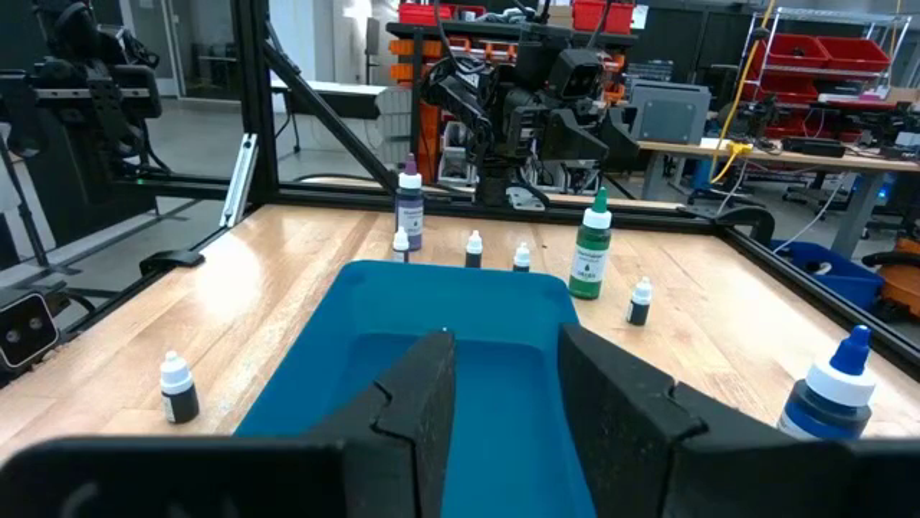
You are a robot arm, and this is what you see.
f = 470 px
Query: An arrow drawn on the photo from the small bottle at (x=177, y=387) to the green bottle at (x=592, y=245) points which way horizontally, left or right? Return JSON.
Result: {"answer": "right"}
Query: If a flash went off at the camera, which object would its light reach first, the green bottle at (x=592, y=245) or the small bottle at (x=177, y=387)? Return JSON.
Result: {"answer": "the small bottle"}
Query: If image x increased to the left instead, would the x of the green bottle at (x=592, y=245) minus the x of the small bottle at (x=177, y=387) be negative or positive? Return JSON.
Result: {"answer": "negative"}
